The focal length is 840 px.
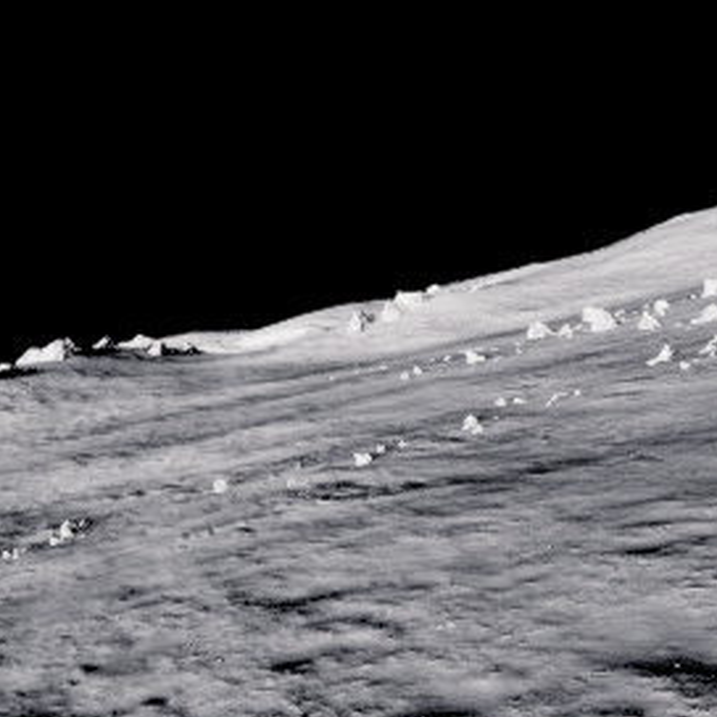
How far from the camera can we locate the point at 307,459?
78.0 ft

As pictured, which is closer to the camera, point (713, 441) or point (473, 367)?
point (713, 441)

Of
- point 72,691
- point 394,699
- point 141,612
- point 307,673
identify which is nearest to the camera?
point 394,699

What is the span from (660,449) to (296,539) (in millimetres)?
6382

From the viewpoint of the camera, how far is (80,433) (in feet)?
181

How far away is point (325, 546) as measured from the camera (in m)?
12.8

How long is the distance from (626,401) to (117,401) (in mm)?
60085

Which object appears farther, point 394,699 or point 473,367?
point 473,367

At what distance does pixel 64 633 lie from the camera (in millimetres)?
11126

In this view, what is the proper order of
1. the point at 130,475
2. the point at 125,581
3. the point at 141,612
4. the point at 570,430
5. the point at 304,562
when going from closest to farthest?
the point at 141,612 < the point at 304,562 < the point at 125,581 < the point at 570,430 < the point at 130,475

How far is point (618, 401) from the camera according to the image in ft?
70.2

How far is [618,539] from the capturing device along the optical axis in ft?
32.1

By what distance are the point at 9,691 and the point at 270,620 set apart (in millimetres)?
3120

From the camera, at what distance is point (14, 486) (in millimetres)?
33556

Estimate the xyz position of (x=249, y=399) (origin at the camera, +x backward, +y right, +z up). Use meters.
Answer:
(-55.94, -7.27, -3.02)

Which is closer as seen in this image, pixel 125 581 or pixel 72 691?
pixel 72 691

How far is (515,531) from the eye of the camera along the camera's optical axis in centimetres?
1118

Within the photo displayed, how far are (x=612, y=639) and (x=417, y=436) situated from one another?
54.2 feet

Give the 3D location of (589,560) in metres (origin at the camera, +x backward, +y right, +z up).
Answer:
(-9.22, 2.56, -2.28)

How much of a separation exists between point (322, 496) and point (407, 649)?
975 cm

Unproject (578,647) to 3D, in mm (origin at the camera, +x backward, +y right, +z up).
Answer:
(-6884, 1864, -2460)

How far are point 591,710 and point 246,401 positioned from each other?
160ft

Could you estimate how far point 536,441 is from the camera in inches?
717
